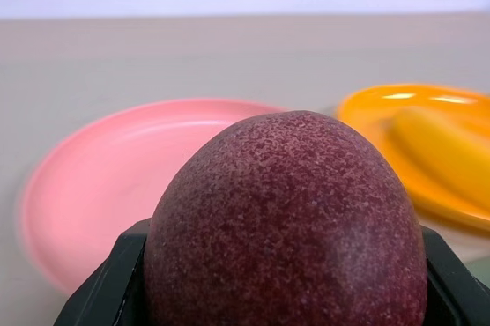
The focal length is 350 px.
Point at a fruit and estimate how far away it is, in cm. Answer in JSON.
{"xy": [285, 260], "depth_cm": 5.5}
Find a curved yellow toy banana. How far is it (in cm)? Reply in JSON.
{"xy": [479, 170], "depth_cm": 21.3}
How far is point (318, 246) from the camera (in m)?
0.06
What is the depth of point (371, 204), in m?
0.06
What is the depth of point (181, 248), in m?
0.06
